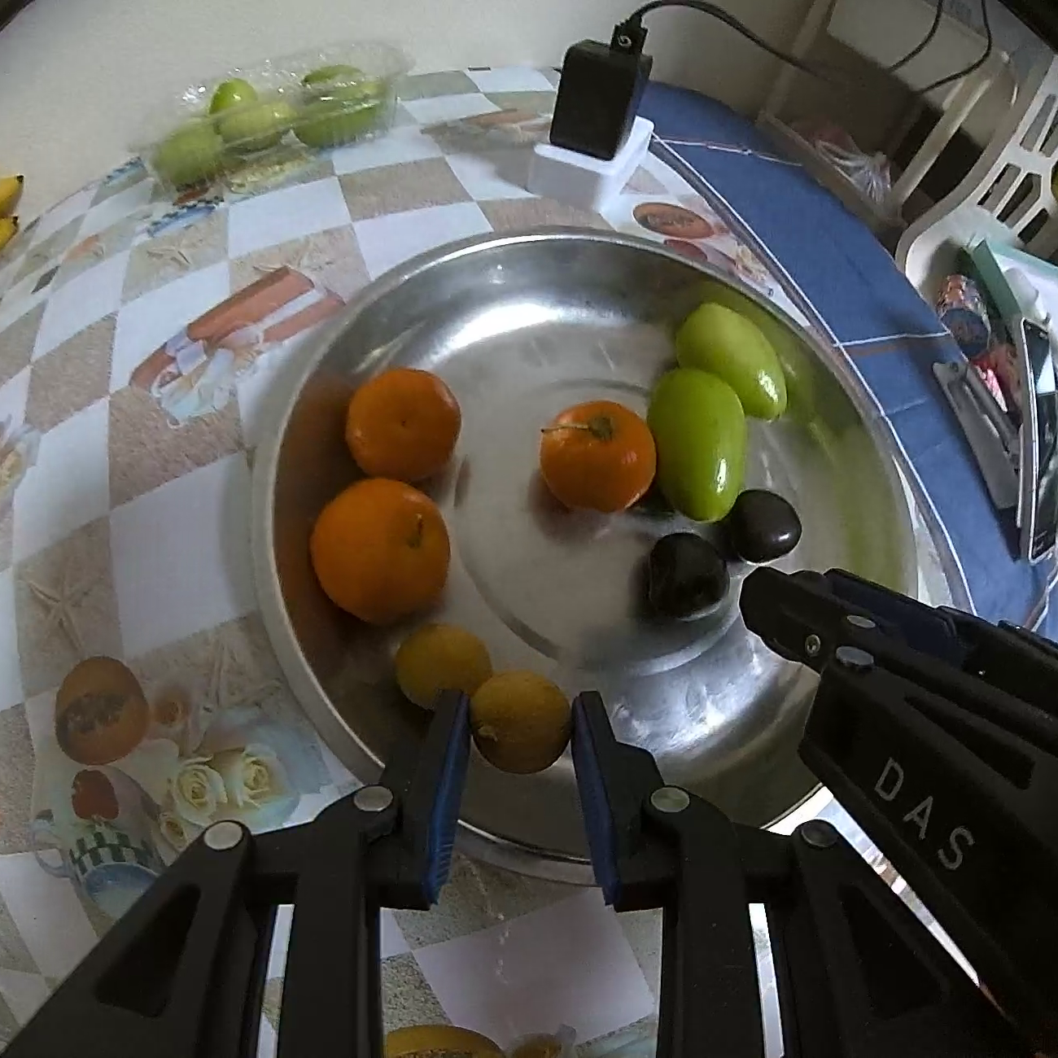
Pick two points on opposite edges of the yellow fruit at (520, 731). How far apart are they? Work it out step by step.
Actual size ≈ 2.4 cm
Edge pixels: (520, 671), (520, 773)
Apparent size = 773 − 671 = 102 px
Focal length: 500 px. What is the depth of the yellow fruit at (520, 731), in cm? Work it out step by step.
Depth = focal length × actual size / apparent size = 500 × 2.4 / 102 = 11.8 cm
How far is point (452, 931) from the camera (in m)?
0.130
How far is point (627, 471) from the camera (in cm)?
14.7
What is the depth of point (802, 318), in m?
0.222
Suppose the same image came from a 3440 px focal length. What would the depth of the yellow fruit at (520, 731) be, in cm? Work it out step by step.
Depth = focal length × actual size / apparent size = 3440 × 2.4 / 102 = 80.9 cm
